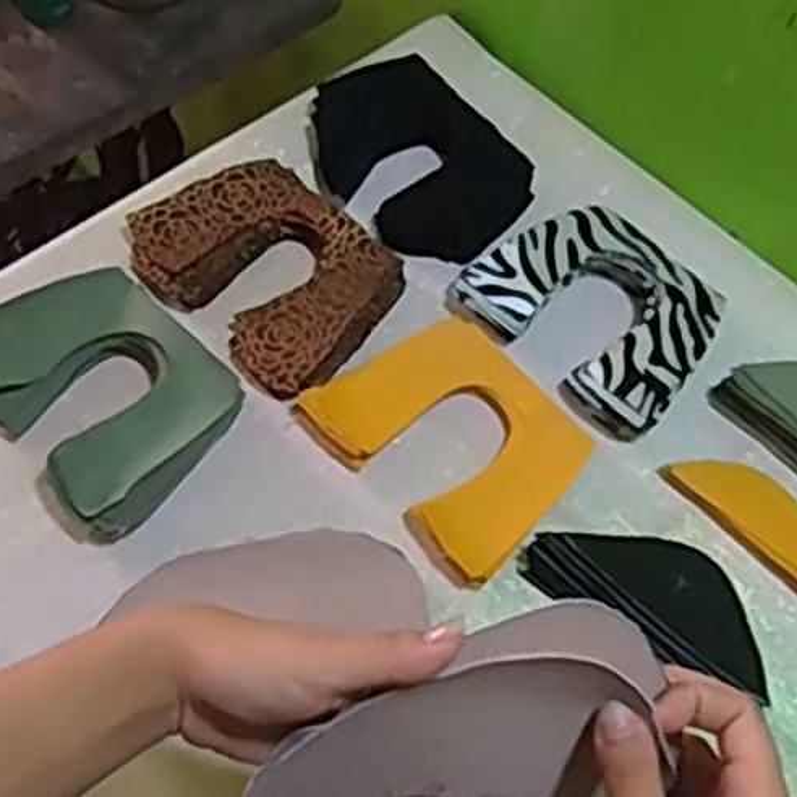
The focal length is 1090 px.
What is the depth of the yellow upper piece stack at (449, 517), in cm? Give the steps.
Edge pixels: (304, 392), (492, 576)
Actual span ≈ 16.3 cm
Apparent span = sqrt((492 - 304)^2 + (576 - 392)^2) = 263 px
Distance from the camera = focal length * actual span / apparent span = 1090 * 16.3 / 263 = 67.6 cm
